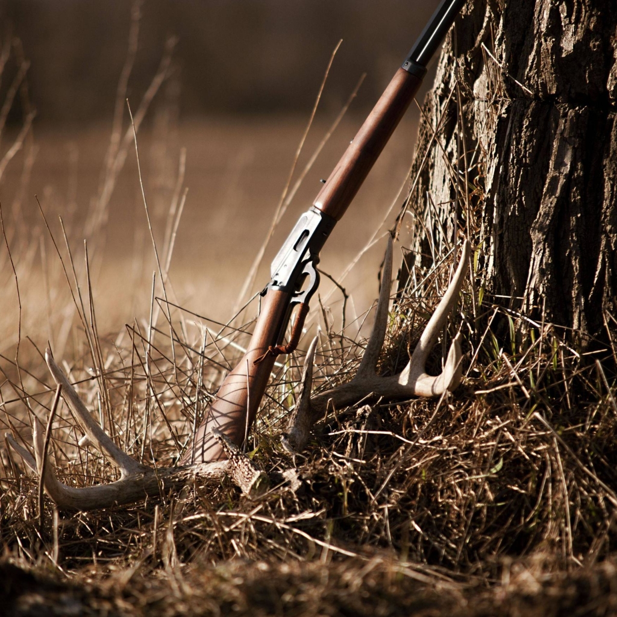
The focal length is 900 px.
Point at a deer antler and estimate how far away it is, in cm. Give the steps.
Location: (127, 466)
Opposite edges: (8, 441), (264, 486)
Span in the image = sqrt((264 - 8)**2 + (486 - 441)**2) = 260 px
Real span ~ 38.1 cm
Distance from the camera = focal length * real span / span in the image = 900 * 38.1 / 260 = 131.9 cm
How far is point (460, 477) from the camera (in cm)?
126.2
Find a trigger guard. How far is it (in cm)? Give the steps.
Location: (311, 283)
Opposite edges: (302, 303), (316, 259)
Span in the image = sqrt((316 - 302)**2 + (303 - 259)**2) = 46 px
Real span ~ 7.2 cm
Distance from the camera = focal length * real span / span in the image = 900 * 7.2 / 46 = 140.9 cm
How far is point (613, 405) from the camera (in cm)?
127.8
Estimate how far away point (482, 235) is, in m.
1.44
